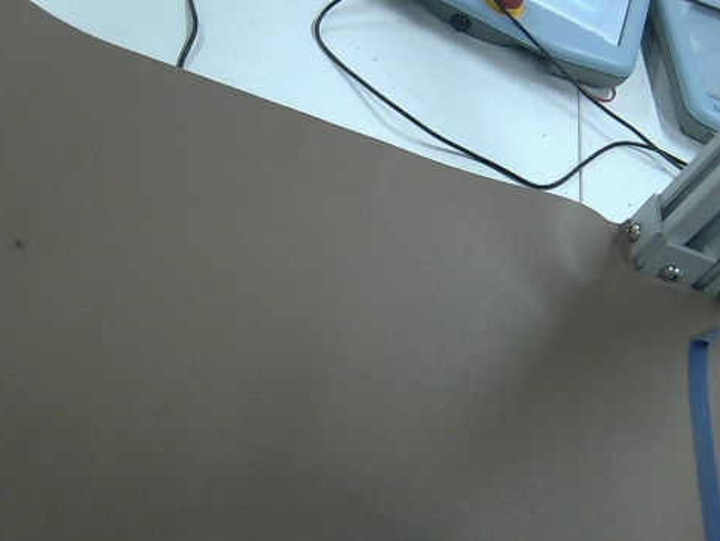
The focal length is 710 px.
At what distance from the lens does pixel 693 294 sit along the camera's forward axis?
335mm

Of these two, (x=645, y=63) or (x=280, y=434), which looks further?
(x=645, y=63)

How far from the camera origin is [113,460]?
0.712 feet

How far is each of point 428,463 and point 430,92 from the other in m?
0.37

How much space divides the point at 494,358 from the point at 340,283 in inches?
2.70

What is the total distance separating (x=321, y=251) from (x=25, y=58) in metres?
0.15

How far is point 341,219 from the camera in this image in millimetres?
302

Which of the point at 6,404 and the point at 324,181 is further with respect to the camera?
the point at 324,181

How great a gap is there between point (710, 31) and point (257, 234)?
0.60 meters

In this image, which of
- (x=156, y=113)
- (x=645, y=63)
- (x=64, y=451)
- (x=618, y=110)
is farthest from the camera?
(x=645, y=63)

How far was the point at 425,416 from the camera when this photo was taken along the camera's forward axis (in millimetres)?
256

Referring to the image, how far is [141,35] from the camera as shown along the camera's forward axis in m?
0.49

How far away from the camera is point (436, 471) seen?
24.2cm

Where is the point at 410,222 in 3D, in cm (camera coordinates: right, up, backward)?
(2.2, 2.1, -31.3)

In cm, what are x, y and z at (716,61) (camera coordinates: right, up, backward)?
(33.5, 19.6, -66.1)

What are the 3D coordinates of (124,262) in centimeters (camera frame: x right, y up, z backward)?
(-8.5, 0.3, -25.9)

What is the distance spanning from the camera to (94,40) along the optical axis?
32.1 centimetres

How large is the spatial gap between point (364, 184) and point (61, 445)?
6.49 inches

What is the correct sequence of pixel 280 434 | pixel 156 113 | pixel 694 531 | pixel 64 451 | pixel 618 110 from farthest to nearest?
pixel 618 110 → pixel 156 113 → pixel 694 531 → pixel 280 434 → pixel 64 451

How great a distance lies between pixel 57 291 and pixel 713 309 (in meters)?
0.29

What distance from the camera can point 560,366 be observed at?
0.29 m

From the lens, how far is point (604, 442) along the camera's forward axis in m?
0.27

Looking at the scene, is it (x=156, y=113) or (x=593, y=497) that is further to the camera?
(x=156, y=113)
